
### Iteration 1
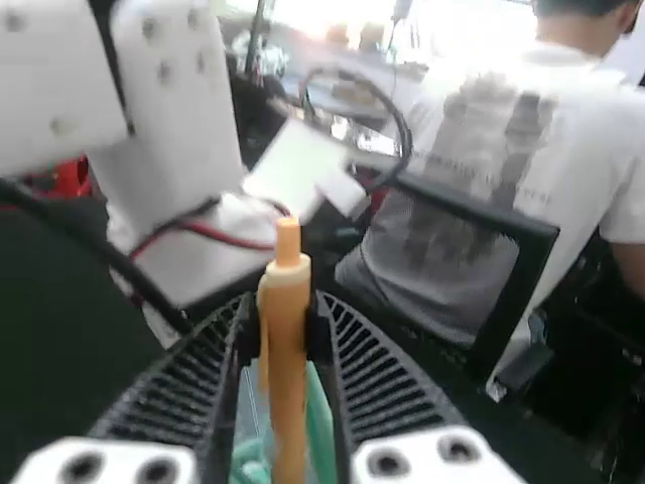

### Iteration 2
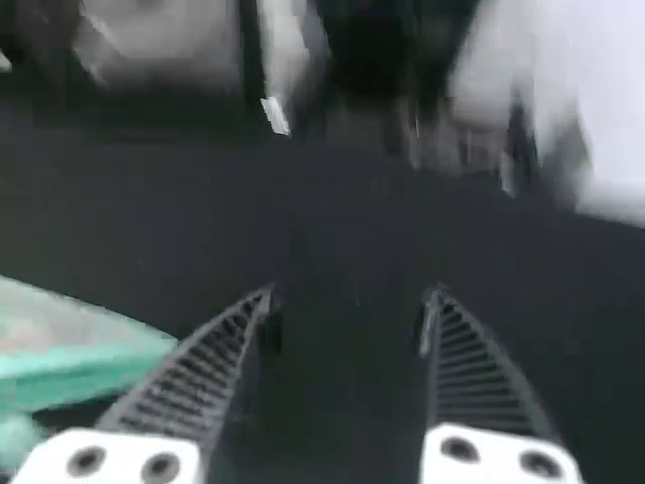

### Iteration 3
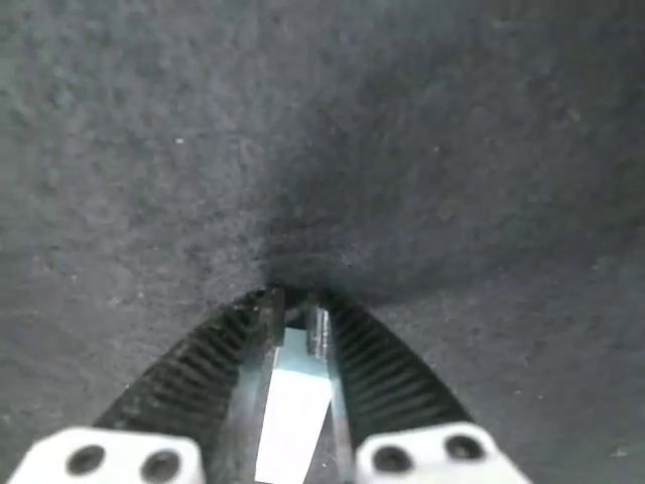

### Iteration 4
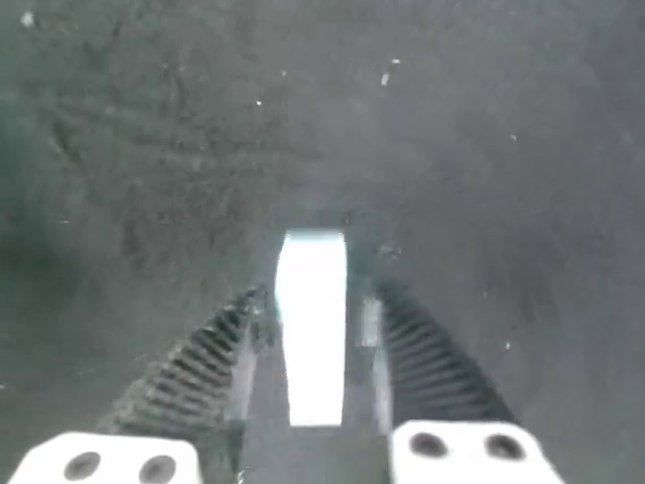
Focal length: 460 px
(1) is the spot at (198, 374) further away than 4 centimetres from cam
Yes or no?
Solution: Yes
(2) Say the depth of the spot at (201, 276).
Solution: Looks like 14.1 centimetres.
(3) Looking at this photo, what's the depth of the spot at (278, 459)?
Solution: Approximately 16.7 centimetres.
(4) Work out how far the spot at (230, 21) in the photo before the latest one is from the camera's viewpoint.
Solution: Looks like 8.6 centimetres.
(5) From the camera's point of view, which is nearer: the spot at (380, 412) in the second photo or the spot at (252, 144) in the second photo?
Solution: The spot at (380, 412) in the second photo sits closer.
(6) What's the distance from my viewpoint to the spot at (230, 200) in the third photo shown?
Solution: I'd estimate 11.0 centimetres.
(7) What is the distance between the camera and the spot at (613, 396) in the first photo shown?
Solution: 133.5 centimetres from the camera.
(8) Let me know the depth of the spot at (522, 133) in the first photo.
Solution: 59.2 centimetres or so.
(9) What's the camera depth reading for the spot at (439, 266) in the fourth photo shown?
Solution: About 13.8 centimetres.
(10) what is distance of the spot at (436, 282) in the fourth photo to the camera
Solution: Around 14.0 centimetres.
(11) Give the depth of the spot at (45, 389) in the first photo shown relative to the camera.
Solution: Somewhere near 34.9 centimetres.
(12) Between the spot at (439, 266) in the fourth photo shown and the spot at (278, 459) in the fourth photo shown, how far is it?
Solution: They're about 9.3 centimetres apart.
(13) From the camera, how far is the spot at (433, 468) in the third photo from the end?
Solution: It's roughly 7.3 centimetres from the lens.
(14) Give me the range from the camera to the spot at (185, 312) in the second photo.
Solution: Depth: 34.2 centimetres.
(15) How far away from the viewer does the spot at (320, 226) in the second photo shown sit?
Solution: Its depth is about 40.5 centimetres.
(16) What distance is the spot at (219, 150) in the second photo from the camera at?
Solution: Depth: 46.2 centimetres.
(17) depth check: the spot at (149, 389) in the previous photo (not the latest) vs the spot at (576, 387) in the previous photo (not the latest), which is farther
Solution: The more distant is the spot at (576, 387) in the previous photo (not the latest).
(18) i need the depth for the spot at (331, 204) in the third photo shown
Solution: I'd estimate 10.9 centimetres.
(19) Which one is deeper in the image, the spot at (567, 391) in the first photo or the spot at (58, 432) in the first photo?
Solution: My answer is the spot at (567, 391) in the first photo.
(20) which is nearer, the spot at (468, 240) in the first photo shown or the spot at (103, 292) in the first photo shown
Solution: That would be the spot at (103, 292) in the first photo shown.
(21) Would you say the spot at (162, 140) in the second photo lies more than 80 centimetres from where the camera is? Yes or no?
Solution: No
